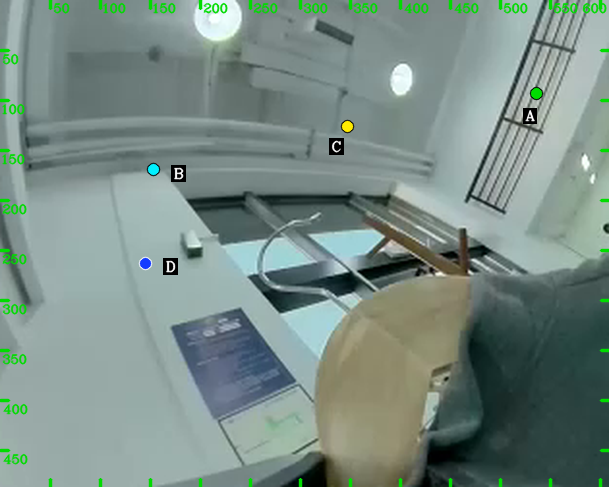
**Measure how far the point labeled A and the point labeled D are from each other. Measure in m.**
about 5.07 m

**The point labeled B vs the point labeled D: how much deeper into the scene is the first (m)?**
about 1.26 m

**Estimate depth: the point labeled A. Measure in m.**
about 3.34 m

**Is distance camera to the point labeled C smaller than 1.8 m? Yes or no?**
no

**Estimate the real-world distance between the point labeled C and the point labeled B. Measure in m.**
about 2.54 m

